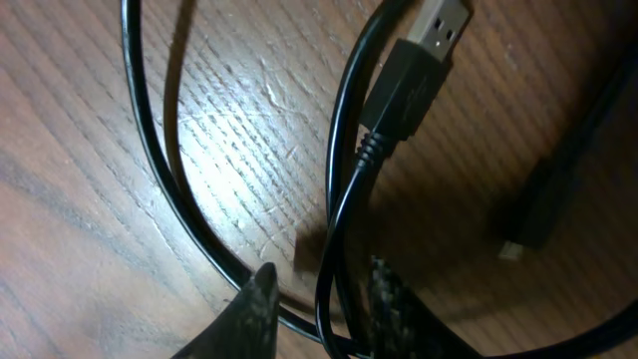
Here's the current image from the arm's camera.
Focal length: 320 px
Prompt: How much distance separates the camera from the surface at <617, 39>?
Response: 7.3 centimeters

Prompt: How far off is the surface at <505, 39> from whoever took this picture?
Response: 7.7 centimeters

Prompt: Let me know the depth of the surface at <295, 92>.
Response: 9.0 centimeters

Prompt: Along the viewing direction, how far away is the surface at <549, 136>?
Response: 8.1 centimeters

